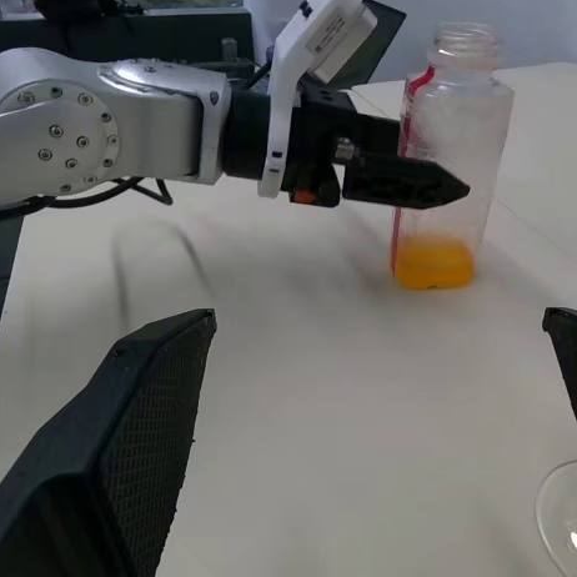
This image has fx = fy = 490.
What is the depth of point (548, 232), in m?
0.393
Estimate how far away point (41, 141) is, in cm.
22.5
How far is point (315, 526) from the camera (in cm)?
20.8
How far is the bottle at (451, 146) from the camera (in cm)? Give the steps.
Actual span ≈ 16.0 cm
Edges: (431, 288), (470, 25)
Span in pixels = √((470 - 431)² + (288 - 25)²) = 266 px
Depth = focal length × actual span / span in pixels = 490 × 16.0 / 266 = 29.5 cm
